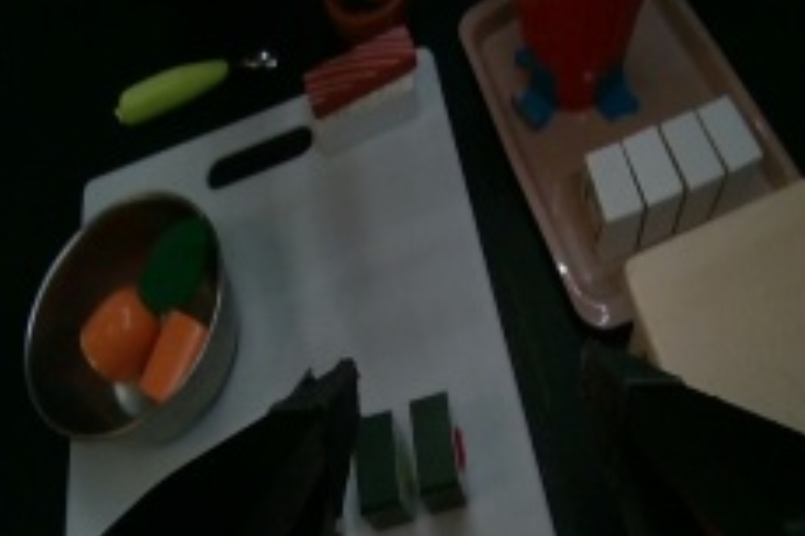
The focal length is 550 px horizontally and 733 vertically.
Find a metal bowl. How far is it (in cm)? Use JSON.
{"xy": [113, 246], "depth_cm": 35.3}
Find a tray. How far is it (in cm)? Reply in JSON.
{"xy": [673, 64], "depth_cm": 39.2}
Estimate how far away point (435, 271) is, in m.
0.359
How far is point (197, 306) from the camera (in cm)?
34.4
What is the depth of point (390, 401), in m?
0.330
